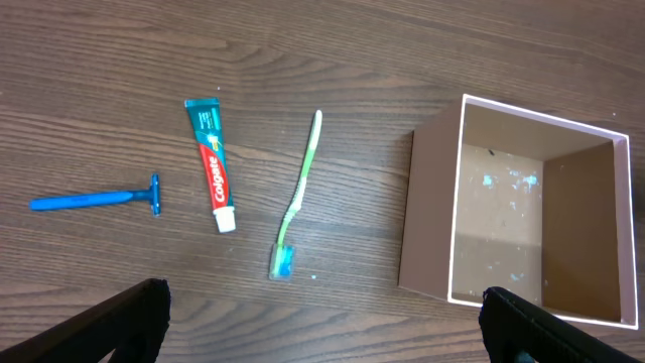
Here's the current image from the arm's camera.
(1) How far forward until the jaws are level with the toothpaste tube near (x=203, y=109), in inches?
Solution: approx. 10.8 inches
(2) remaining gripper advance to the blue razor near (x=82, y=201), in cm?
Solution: approx. 19.4 centimetres
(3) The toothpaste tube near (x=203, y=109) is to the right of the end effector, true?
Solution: no
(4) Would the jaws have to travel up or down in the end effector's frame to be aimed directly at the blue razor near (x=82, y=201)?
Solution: down
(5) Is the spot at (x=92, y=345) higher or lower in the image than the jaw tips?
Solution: lower
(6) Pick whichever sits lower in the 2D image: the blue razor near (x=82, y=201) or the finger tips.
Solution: the finger tips
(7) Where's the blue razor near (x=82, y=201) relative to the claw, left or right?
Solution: left
